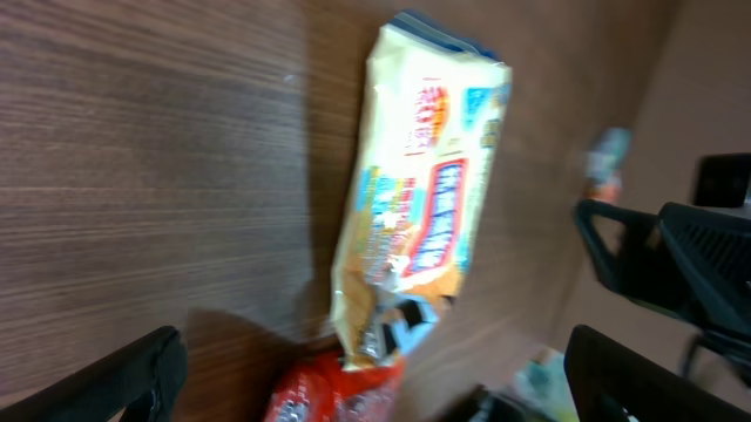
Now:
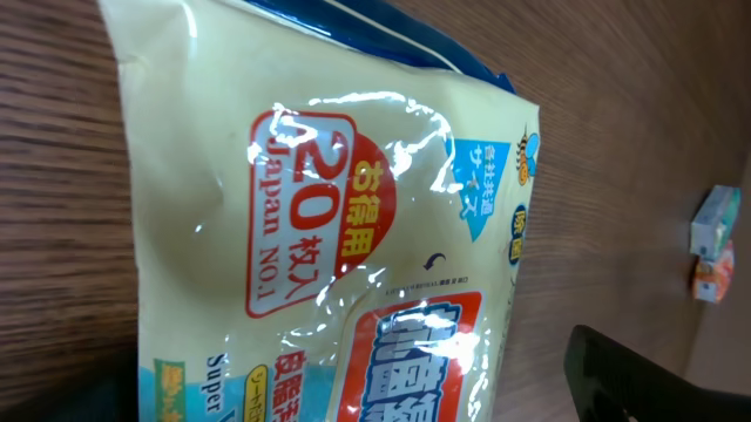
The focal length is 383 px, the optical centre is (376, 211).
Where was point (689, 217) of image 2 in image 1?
[588, 147]
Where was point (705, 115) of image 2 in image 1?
[607, 72]
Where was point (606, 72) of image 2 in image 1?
[545, 32]
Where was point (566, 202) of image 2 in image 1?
[513, 115]
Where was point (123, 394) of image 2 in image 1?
on the gripper
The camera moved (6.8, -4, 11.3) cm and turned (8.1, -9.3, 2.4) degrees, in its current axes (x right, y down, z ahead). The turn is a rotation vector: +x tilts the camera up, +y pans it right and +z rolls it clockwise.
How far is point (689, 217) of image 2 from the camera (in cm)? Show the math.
Same point in image 1: (588, 147)
Lens distortion: small
Corrected for the turn = (588, 147) rotated by (-8.1, 9.3, -2.4) degrees = (671, 187)
Disparity in y = 187 - 217 = -30 px
Pixels from centre = 187 - 211 = -24 px
Depth = (focal length * move down - pixels from centre * move ahead) / disparity = (383 * (-4) - (-24) * 11.3) / (-30) = (-1532 - (-271.2)) / (-30) = -1260.8 / (-30) = 42.0 cm
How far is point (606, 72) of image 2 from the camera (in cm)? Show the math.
Same point in image 1: (545, 32)
Lens distortion: small
Corrected for the turn = (545, 32) rotated by (-8.1, 9.3, -2.4) degrees = (606, 74)
Disparity in y = 74 - 72 = 2 px, too small to triangulate
Depth ~ 22.0 cm
